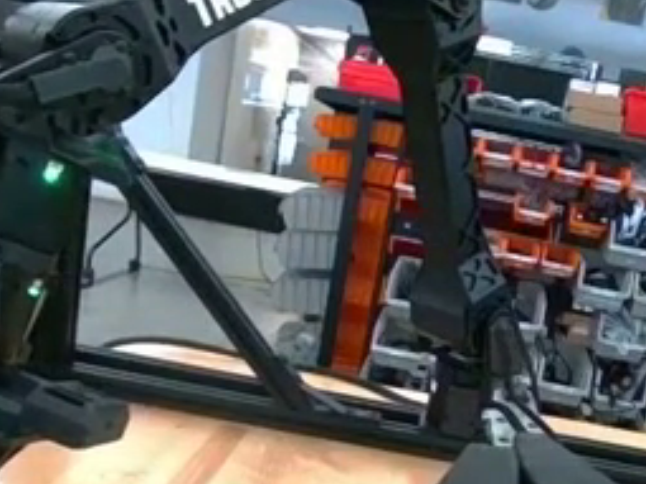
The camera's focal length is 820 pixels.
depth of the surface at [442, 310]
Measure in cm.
66.6
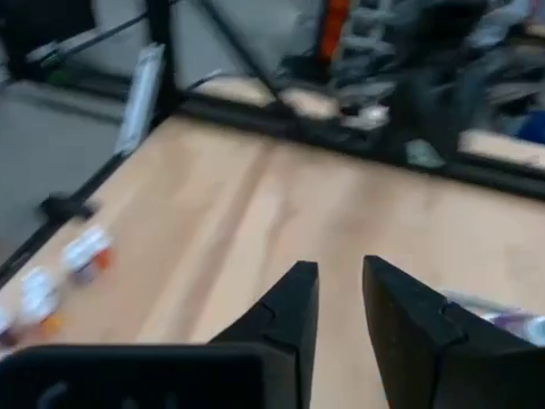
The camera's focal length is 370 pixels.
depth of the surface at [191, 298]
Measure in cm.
36.5
